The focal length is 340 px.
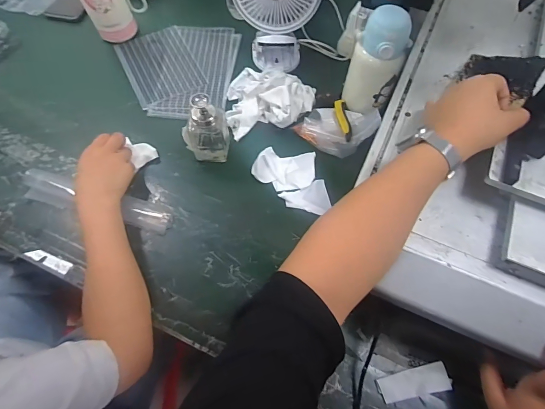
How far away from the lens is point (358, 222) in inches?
13.38

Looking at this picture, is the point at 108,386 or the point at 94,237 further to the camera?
the point at 94,237

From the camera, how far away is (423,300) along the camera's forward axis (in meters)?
0.353

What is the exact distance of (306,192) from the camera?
1.799ft

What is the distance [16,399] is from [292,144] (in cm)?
47.0

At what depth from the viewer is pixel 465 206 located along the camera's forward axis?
0.375 m

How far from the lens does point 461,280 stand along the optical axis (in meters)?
0.341

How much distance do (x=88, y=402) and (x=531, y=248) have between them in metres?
0.484

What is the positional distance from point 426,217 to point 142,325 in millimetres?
370

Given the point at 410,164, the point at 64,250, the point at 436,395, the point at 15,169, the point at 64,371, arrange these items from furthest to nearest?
the point at 15,169, the point at 64,250, the point at 436,395, the point at 64,371, the point at 410,164

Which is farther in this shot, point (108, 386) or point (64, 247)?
point (64, 247)

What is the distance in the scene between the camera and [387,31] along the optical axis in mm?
476

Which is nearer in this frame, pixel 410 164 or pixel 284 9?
pixel 410 164

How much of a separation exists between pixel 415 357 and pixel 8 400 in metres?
0.437

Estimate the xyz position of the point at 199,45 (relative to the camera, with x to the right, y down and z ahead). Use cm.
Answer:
(-14.3, -31.9, 69.1)

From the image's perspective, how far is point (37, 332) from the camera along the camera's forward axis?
0.710 metres

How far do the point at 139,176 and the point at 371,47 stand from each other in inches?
16.54

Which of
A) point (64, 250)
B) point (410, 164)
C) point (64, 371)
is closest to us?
point (410, 164)

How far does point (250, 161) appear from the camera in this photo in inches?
22.66

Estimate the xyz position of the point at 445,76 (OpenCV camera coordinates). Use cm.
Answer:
(25.1, -18.5, 47.2)

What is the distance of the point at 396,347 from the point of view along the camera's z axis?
442 mm

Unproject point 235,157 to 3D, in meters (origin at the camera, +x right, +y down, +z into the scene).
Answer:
(-0.060, -0.079, 0.580)

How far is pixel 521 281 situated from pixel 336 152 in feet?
1.080
